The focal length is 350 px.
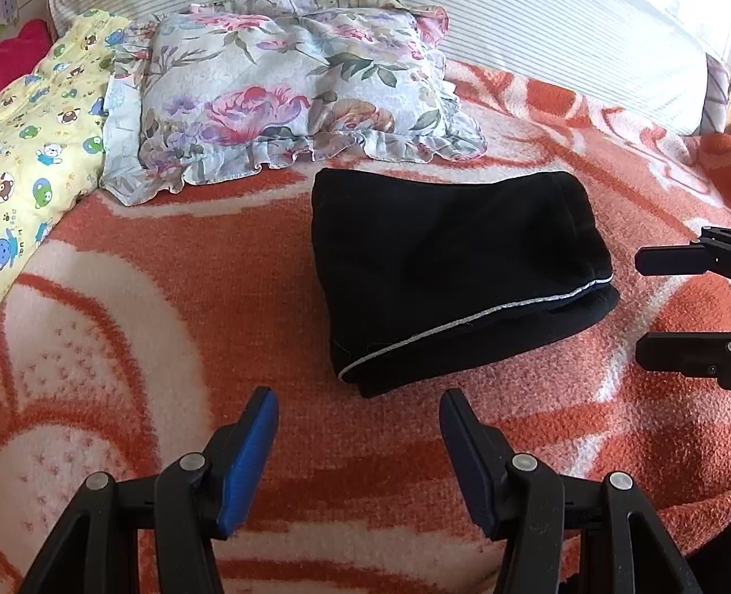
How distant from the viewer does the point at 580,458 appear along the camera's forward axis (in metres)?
0.19

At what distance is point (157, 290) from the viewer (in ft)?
0.79

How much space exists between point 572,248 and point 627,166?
1.302ft

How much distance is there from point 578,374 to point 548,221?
120mm

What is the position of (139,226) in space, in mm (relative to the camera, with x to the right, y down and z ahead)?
(-215, -69, 277)

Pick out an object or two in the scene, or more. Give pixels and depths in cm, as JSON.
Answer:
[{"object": "floral pillow", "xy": [294, 93], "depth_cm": 32.9}, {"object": "black pants", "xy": [451, 273], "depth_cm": 19.3}]

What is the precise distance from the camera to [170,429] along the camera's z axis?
0.593 feet

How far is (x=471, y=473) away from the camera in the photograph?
0.08 metres

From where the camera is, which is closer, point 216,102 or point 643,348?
point 643,348

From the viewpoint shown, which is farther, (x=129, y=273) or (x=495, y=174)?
(x=495, y=174)

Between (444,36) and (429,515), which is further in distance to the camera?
(444,36)

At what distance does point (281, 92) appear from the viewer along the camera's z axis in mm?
322

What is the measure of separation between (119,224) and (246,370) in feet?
0.71

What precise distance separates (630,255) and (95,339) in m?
0.51

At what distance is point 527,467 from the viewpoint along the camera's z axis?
7.3cm

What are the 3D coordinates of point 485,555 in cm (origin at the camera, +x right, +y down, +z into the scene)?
(7.4, 15.6, 15.8)

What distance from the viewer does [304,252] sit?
27.1 cm

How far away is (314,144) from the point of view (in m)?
0.34
